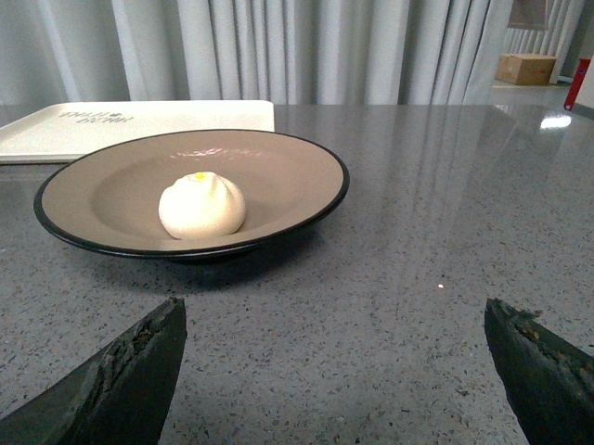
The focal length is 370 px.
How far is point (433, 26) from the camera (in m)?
0.634
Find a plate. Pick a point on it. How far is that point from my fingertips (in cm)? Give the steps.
Where the fingertips would meet: at (326, 309), depth ~ 10.0 cm
Plate: at (97, 203), depth ~ 28.1 cm
Ahead = object depth - fingertip depth = 28.1 - 10.0 = 18.1 cm
Right of the fingertips ~ -16.0 cm
Down from the fingertips ~ -4.0 cm
Distance = sqrt(ahead**2 + right**2 + down**2) = sqrt(18.1**2 + (-16.0)**2 + (-4.0)**2) = 24.5 cm
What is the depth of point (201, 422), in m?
0.161
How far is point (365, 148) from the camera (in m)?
0.485
